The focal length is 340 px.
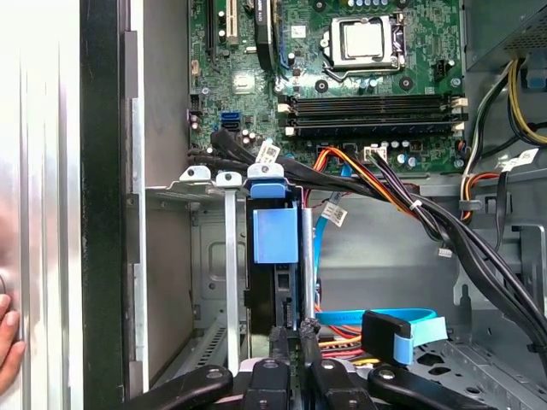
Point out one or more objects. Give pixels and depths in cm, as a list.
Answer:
- disk (275, 235): 16.2 cm
- metal drive cage (192, 256): 31.7 cm

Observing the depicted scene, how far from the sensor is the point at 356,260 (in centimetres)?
31.6

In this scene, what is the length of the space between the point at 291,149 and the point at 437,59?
0.153 m

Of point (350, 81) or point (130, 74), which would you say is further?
point (350, 81)

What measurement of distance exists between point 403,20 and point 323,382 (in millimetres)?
316

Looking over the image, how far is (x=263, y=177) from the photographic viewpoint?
16.1cm

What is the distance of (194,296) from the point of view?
31.5 cm

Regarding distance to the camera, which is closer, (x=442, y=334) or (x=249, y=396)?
(x=249, y=396)

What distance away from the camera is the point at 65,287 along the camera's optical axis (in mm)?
330

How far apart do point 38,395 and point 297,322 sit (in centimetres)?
31.8

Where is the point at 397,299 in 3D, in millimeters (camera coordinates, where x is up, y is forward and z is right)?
(-84, 313, 115)

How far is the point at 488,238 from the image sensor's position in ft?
0.815

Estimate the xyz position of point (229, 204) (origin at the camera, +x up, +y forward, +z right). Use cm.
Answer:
(0.2, 16.6, -2.2)

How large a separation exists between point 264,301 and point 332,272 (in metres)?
0.161

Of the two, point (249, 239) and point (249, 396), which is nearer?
point (249, 396)

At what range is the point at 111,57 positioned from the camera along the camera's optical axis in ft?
0.491

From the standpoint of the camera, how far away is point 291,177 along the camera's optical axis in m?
0.241

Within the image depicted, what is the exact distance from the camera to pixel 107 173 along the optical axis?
14.8 cm
